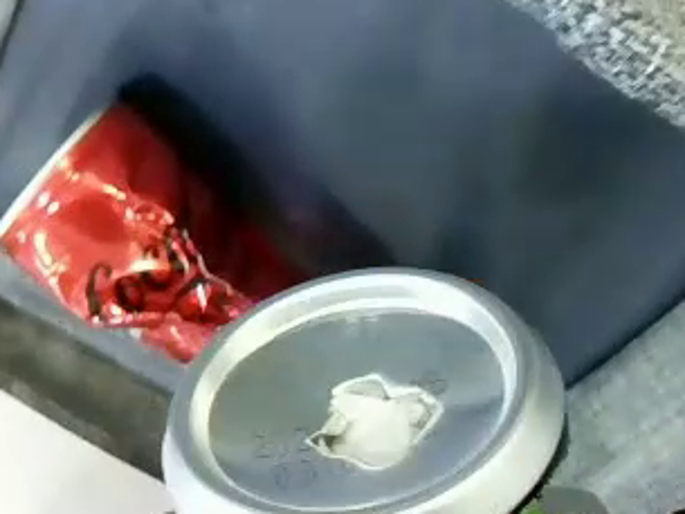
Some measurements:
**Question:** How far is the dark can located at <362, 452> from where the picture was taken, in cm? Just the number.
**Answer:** 10.3

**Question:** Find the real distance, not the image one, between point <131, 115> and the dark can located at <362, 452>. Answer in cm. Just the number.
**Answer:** 13.0

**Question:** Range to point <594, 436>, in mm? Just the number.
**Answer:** 251

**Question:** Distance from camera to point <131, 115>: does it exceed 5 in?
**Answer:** yes

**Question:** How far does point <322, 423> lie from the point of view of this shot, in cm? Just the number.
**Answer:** 10.9

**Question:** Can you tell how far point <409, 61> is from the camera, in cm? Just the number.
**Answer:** 19.9

